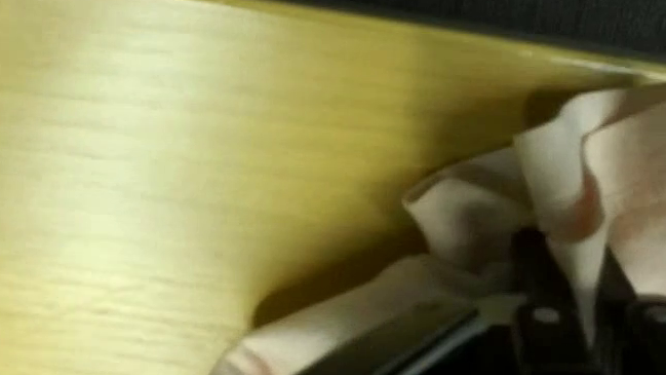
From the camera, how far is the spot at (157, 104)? 18.3 cm
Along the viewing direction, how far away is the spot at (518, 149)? 17.3 cm
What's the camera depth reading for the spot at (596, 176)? 17.8 cm
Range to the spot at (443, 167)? 18.3 cm
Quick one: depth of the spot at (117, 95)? 18.3 cm
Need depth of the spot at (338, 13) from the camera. 17.6 cm
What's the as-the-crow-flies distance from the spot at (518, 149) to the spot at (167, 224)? 8.8 cm
